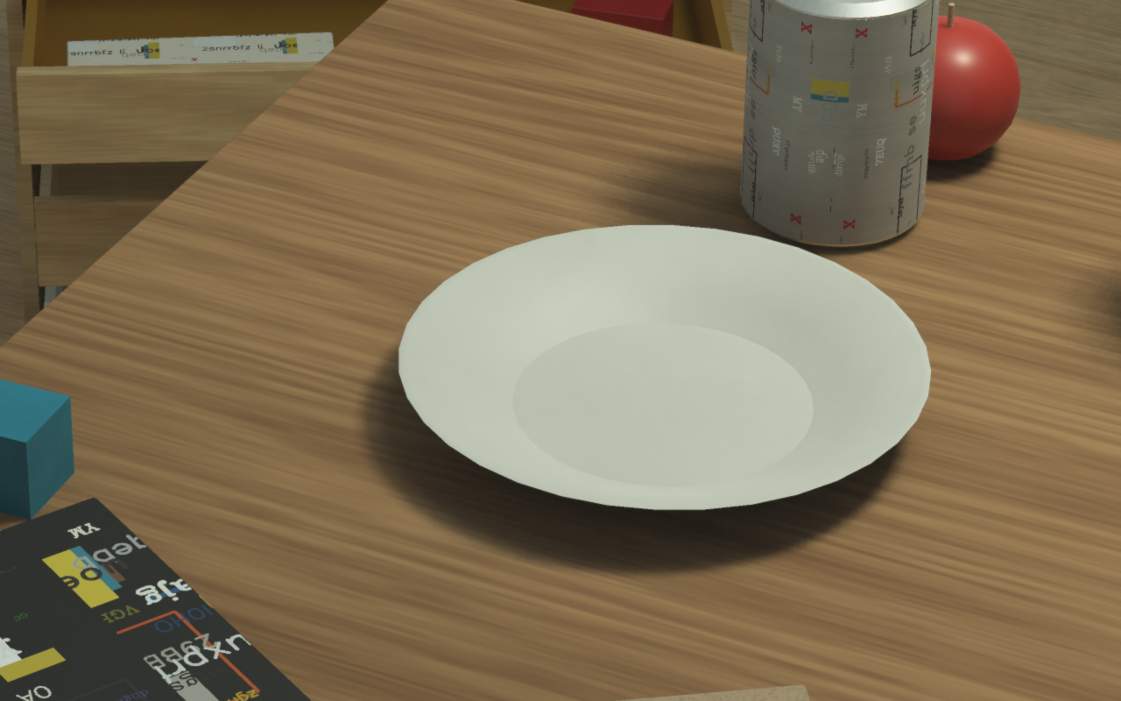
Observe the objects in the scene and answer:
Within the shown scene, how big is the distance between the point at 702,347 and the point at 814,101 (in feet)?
0.363

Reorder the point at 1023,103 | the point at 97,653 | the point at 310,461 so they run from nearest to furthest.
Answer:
the point at 97,653
the point at 310,461
the point at 1023,103

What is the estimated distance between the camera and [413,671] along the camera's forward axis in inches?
55.20

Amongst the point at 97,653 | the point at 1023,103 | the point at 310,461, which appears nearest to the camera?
the point at 97,653

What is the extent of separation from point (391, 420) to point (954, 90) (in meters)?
0.291

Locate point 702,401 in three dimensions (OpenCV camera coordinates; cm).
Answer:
(5.3, 1.9, 154.1)

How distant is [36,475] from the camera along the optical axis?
4.824ft

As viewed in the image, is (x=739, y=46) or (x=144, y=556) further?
(x=739, y=46)

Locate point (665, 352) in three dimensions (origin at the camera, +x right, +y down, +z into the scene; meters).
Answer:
(0.040, 0.001, 1.569)

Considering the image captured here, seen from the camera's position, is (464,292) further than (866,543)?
Yes

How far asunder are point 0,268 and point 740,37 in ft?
2.423

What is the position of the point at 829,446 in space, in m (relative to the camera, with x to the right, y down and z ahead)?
(0.098, 0.035, 1.506)

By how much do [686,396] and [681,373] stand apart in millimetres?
16

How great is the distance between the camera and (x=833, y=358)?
1.558 meters

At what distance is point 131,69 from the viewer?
2877 millimetres

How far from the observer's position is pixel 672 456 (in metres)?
1.509

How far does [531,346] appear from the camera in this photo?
5.144 feet

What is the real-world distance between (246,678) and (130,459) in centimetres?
16.0

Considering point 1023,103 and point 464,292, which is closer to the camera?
point 464,292

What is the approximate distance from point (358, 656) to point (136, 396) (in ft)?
0.605

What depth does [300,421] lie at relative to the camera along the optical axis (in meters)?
1.532

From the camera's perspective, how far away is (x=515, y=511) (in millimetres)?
1485

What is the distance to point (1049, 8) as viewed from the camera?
147.02 inches
